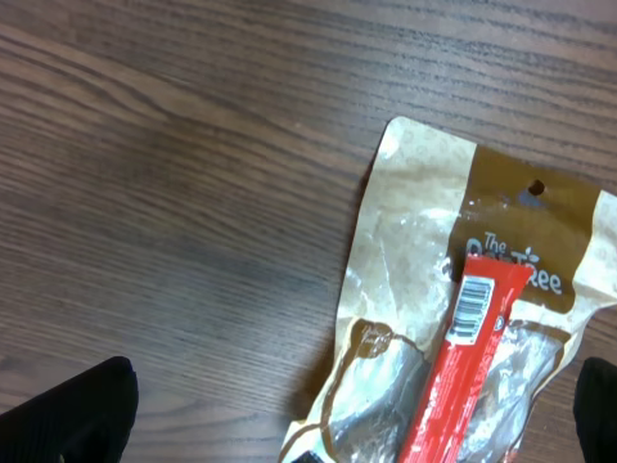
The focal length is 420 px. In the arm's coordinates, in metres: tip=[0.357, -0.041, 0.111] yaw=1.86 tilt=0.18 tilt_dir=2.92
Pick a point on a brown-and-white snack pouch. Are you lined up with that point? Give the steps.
Brown-and-white snack pouch: at (458, 199)
Where the gripper would land: (328, 229)
Gap right in the picture ≈ 0.061 m
Gap up in the picture ≈ 0.016 m
Picture right, in the arm's axes = (cos(yaw), sin(yaw)) = (cos(1.86), sin(1.86)) = (-0.285, 0.958)
Picture up, in the arm's axes = (-sin(yaw), cos(yaw)) = (-0.958, -0.285)
Move = gap right × picture right + gap up × picture up = 0.061 × (-0.285, 0.958) + 0.016 × (-0.958, -0.285) = (-0.033, 0.054) m
Target = tip + move = (0.357, -0.041) + (-0.033, 0.054) = (0.324, 0.013) m
Distance to move = √((-0.033)² + 0.054²) = 0.063 m
Lined up (within 0.02 m)? 0.063 ≥ 0.02, so no
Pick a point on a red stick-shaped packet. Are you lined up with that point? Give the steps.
Red stick-shaped packet: at (495, 278)
Where the gripper would land: (328, 229)
Gap right in the picture ≈ 0.075 m
Gap up in the picture ≈ -0.015 m
Picture right, in the arm's axes = (cos(yaw), sin(yaw)) = (cos(1.86), sin(1.86)) = (-0.285, 0.958)
Picture up, in the arm's axes = (-sin(yaw), cos(yaw)) = (-0.958, -0.285)
Move = gap right × picture right + gap up × picture up = 0.075 × (-0.285, 0.958) + (-0.015) × (-0.958, -0.285) = (-0.007, 0.076) m
Target = tip + move = (0.357, -0.041) + (-0.007, 0.076) = (0.350, 0.035) m
Distance to move = √((-0.007)² + 0.076²) = 0.076 m
Lined up (within 0.02 m)? 0.076 ≥ 0.02, so no
